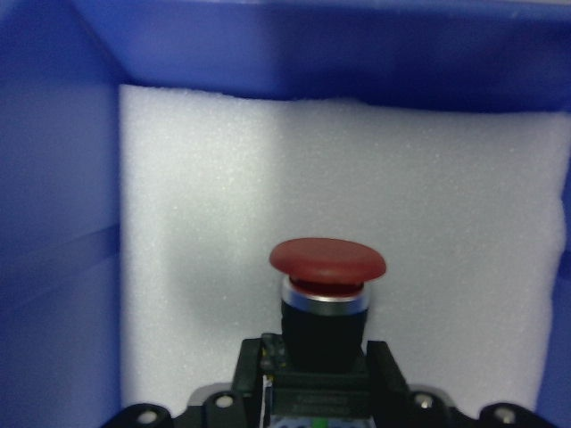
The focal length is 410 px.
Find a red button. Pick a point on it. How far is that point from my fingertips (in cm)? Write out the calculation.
Where the fingertips would meet: pixel (319, 364), depth ~ 16.0 cm
Red button: pixel (322, 260), depth ~ 13.3 cm
Ahead = object depth - fingertip depth = 13.3 - 16.0 = -2.7 cm
Right of the fingertips ~ -0.1 cm
Down from the fingertips ~ -4.3 cm
Total distance = sqrt(ahead**2 + right**2 + down**2) = sqrt((-2.7)**2 + (-0.1)**2 + (-4.3)**2) = 5.1 cm
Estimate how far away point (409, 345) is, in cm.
16.7
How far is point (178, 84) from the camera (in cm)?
15.5
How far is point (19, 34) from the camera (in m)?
0.10
